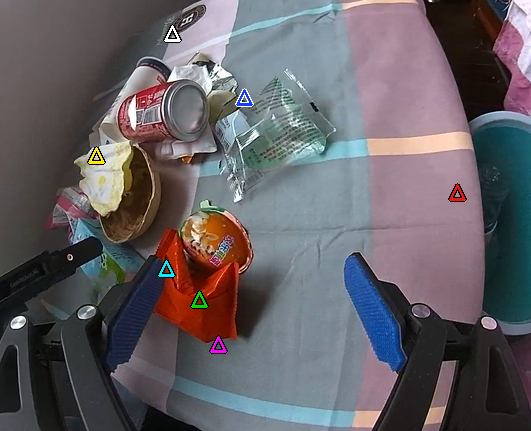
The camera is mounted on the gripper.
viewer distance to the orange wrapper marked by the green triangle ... 170 mm
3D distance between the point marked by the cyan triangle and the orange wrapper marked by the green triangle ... 43 mm
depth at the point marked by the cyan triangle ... 195 mm
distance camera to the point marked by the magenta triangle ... 202 mm
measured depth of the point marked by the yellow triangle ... 265 mm
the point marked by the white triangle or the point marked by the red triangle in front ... the point marked by the red triangle
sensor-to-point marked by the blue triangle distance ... 261 mm
